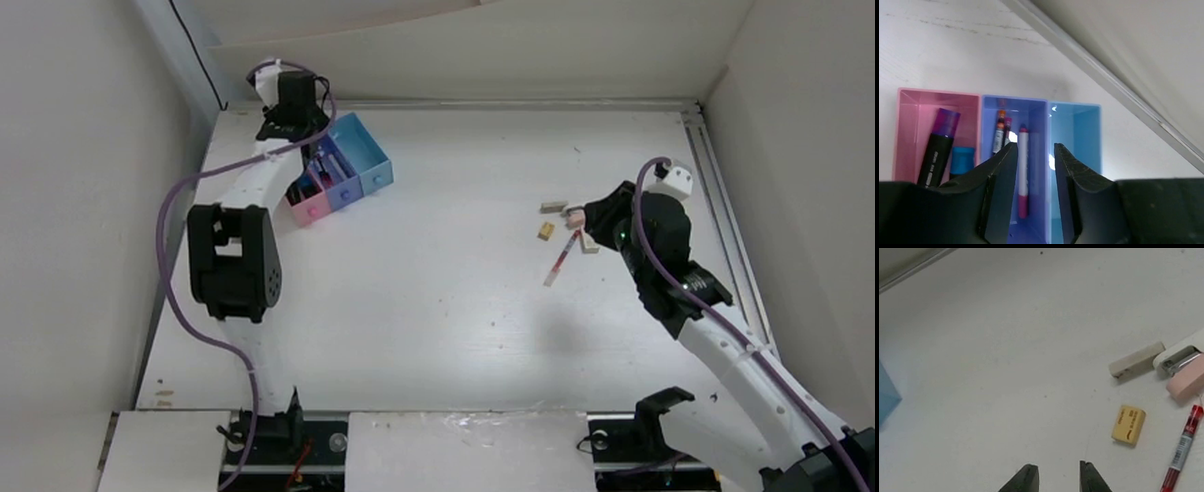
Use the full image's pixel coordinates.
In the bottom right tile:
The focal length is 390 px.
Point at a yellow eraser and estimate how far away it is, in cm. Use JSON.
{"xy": [1128, 424], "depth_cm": 35.3}
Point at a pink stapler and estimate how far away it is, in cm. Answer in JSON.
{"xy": [1195, 359], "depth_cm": 32.7}
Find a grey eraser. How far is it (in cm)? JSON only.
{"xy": [1136, 362], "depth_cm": 35.7}
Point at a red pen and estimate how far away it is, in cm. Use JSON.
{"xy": [1179, 463], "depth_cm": 32.8}
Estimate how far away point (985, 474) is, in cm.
43.3
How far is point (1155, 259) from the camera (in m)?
0.40
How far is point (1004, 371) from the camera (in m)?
0.46
